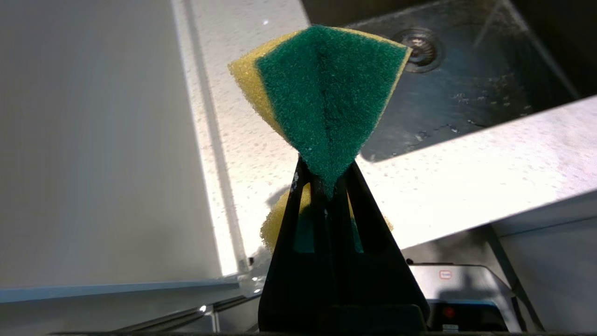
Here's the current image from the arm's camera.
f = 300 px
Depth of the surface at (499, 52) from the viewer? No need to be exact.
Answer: 65 cm
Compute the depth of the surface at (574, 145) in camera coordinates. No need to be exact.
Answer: 34 cm
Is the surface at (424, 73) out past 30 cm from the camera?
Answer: yes
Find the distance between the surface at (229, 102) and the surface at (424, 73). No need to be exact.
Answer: 45 cm
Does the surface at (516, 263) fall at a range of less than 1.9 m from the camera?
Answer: yes
